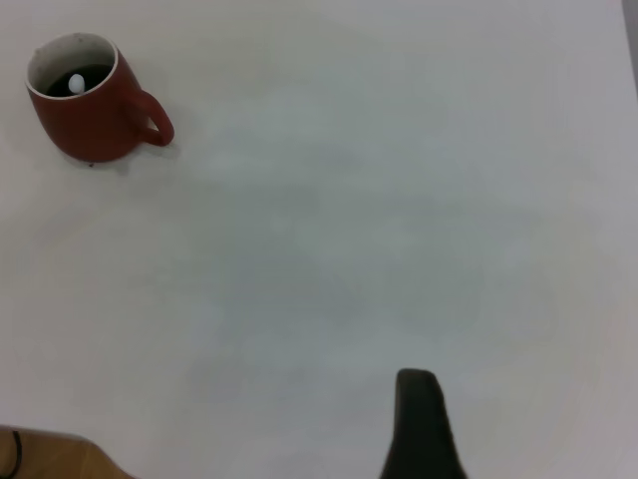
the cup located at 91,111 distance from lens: 522mm
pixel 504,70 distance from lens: 623mm
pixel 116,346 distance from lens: 487mm
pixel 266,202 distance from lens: 551mm
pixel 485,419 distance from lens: 455mm
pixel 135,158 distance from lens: 576mm
